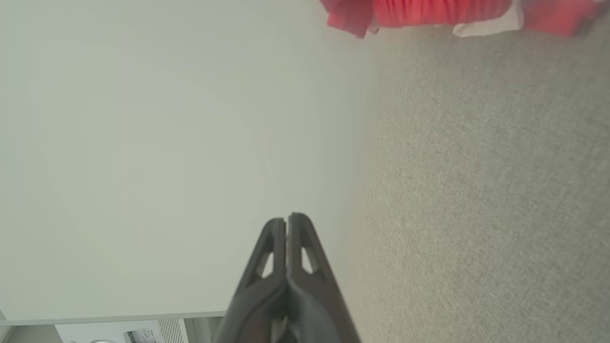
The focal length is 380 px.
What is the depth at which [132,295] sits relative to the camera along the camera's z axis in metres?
0.88

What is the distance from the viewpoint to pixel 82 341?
1.10 meters

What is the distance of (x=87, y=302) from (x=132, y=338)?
37.7 cm

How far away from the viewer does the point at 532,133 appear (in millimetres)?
171

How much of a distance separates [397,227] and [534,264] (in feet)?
0.50

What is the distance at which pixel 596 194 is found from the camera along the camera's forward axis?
14.3 cm

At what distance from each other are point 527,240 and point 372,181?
231 mm

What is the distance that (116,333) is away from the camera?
1.13 m

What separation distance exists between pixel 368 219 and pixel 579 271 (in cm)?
27.1

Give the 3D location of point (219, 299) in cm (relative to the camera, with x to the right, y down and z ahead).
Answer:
(-21.7, 32.5, 91.8)

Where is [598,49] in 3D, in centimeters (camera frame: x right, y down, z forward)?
(10.6, -4.4, 14.1)

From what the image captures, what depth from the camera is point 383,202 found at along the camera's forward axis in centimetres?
36.2

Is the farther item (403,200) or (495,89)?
(403,200)

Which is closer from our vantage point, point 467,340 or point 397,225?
point 467,340

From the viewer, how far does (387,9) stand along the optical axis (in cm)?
17.2

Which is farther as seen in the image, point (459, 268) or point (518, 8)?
point (459, 268)

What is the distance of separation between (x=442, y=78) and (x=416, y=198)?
0.286ft

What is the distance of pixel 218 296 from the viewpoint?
911mm

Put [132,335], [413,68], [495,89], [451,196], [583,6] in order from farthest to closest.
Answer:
[132,335], [413,68], [451,196], [495,89], [583,6]

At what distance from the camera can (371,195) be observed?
0.41m

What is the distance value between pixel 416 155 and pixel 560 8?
5.81 inches

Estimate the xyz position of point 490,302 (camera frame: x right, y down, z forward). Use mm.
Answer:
(98, 70, 199)

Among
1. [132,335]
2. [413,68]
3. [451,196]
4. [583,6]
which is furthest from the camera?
[132,335]
